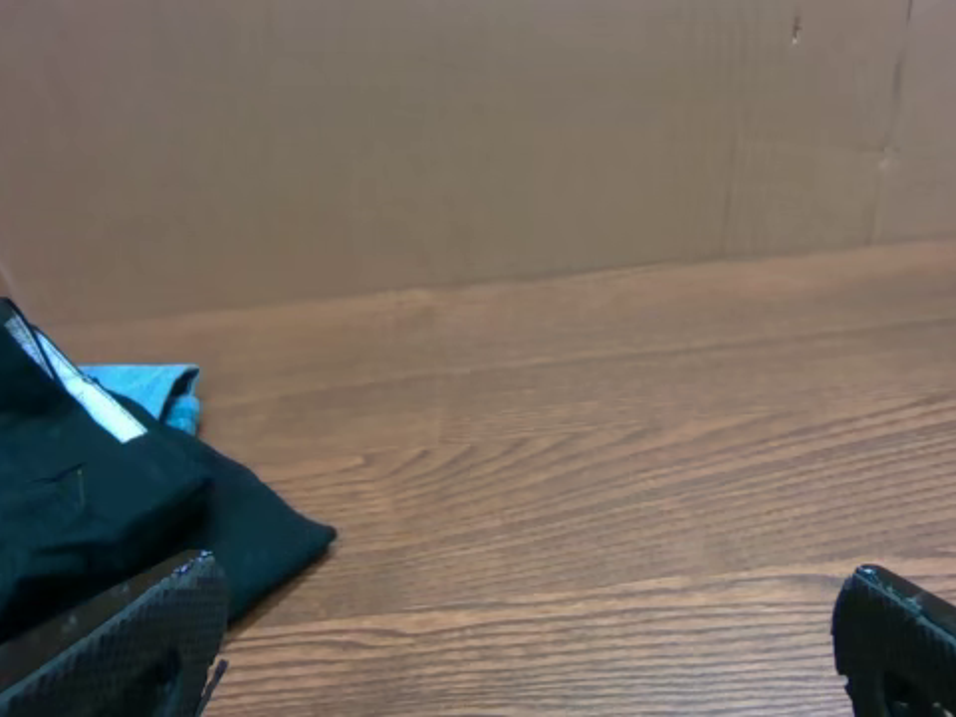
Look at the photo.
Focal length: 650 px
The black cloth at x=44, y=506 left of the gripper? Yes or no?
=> Yes
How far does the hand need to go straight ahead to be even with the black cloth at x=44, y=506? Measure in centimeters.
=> Roughly 14.4 centimeters
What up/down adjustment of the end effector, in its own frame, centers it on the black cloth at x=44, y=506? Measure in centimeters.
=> Down: 10.2 centimeters
